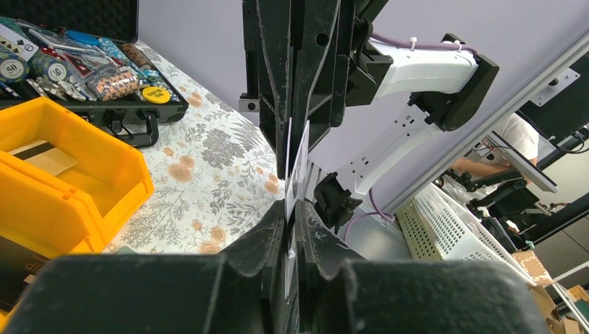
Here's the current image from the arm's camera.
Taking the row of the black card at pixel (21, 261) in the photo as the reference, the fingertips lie above it.
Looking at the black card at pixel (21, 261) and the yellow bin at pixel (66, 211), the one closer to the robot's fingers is the yellow bin.
